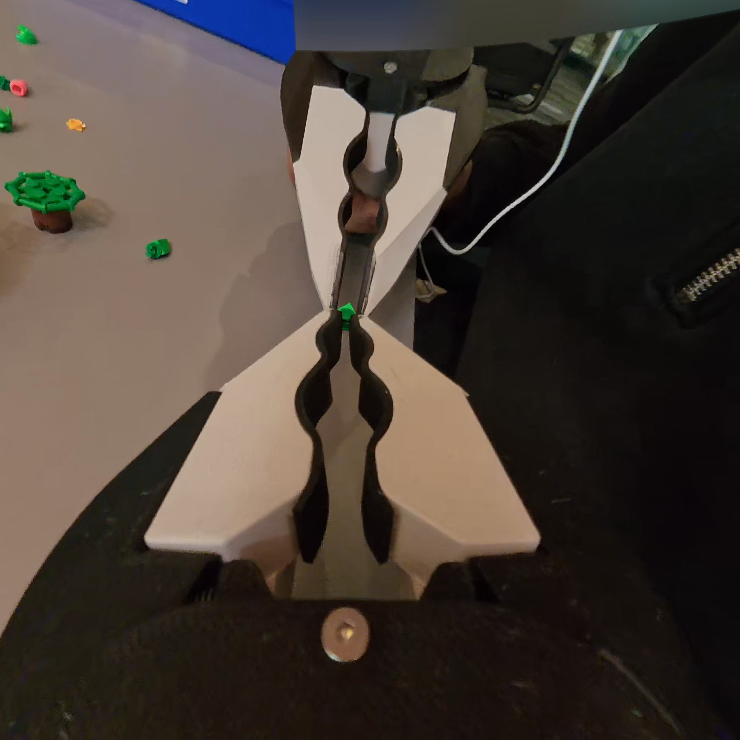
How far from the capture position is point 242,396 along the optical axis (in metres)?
0.09

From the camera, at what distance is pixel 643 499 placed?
157 mm

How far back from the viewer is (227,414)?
0.09m

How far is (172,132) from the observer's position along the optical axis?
27.7cm

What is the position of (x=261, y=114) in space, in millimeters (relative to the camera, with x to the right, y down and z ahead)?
(-96, -219, 337)

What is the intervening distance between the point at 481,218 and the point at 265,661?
1.045 feet

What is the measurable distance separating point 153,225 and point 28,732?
23.3cm

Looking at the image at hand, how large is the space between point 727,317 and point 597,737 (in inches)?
6.19

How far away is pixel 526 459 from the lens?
8.1 centimetres

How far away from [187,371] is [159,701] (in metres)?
0.15

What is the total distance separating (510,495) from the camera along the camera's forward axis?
0.244 ft

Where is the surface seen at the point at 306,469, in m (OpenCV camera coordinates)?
(-0.013, 0.018, 0.077)

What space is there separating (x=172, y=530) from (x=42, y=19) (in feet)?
1.43

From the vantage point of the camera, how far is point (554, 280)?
0.23 metres

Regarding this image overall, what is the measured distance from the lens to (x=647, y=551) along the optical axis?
0.497 ft

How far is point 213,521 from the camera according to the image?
0.07 metres

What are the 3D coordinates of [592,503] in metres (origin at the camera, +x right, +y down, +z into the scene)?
(0.085, 0.051, 0.167)
